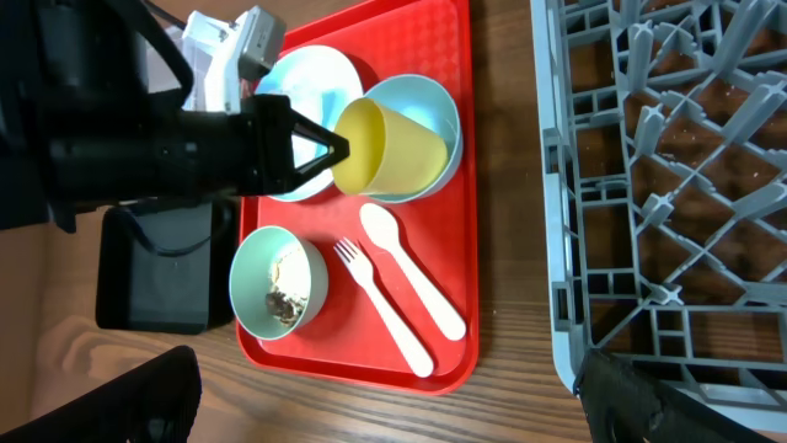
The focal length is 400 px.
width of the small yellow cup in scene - 0.08 m
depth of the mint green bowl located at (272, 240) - 0.44 m
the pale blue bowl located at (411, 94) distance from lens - 0.38 m
